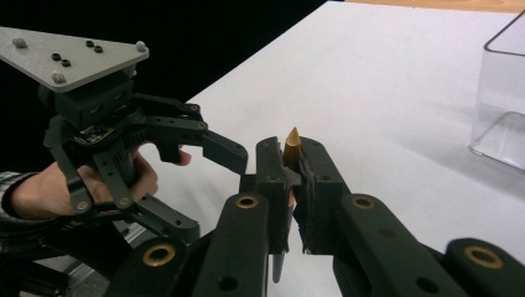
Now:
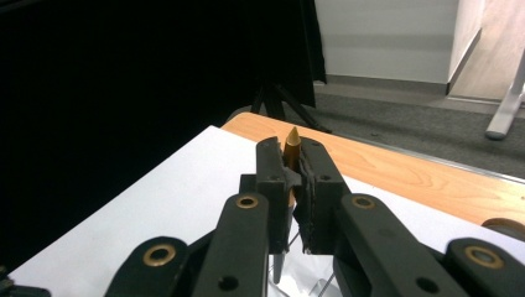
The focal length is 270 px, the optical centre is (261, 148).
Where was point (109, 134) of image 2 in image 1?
[212, 36]
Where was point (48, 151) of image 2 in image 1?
[164, 48]
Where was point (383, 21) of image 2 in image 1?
out of view
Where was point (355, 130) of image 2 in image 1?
hidden
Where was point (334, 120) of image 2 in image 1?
hidden
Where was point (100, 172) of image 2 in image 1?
[205, 75]
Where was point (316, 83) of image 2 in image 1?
out of view
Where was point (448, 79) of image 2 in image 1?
out of view
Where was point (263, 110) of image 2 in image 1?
hidden
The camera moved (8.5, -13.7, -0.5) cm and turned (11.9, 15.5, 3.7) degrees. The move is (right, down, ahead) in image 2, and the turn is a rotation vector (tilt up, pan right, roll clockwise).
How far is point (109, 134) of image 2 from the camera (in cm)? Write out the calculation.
In image 1: (212, 36)
Lens distortion: small
Corrected for the turn = (212, 36) rotated by (-11.9, -15.5, -3.7) degrees = (130, 96)
Disparity in y = 96 - 134 = -38 px
Pixels from centre = 96 - 148 = -52 px
Depth = (focal length * move down - pixels from centre * move ahead) / disparity = (270 * (-13.7) - (-52) * (-0.5)) / (-38) = (-3699 - 26) / (-38) = -3725 / (-38) = 98.0 cm
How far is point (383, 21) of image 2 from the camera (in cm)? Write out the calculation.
In image 1: out of view, so can't triangulate
Depth: about 150.0 cm
